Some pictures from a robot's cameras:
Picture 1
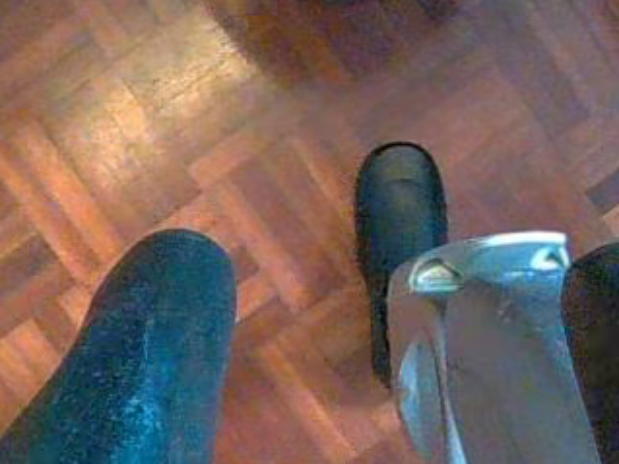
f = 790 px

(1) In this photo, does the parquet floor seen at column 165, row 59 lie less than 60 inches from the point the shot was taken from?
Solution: Yes
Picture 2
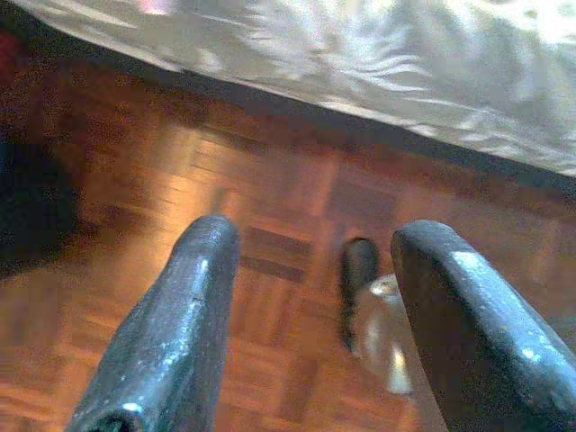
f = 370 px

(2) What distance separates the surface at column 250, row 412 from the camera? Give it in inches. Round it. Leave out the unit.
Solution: 26
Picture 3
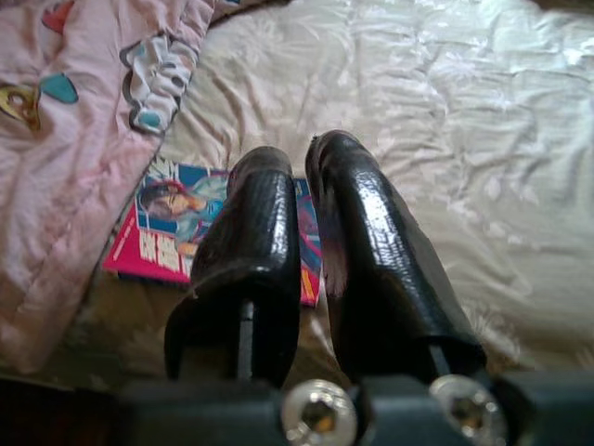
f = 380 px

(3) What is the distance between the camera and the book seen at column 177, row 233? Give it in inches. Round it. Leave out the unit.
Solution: 15
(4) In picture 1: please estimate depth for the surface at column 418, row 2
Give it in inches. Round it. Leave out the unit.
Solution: 25
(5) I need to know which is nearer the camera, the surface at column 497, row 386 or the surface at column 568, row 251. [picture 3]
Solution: surface at column 497, row 386
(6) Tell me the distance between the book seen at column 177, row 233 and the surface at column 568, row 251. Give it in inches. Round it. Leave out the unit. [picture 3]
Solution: 17
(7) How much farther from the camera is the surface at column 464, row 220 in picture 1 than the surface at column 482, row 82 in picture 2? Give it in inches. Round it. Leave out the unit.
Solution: 12
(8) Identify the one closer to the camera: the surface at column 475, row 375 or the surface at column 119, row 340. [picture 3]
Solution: surface at column 475, row 375
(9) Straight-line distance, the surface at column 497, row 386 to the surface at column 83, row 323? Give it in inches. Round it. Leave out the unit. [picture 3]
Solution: 16
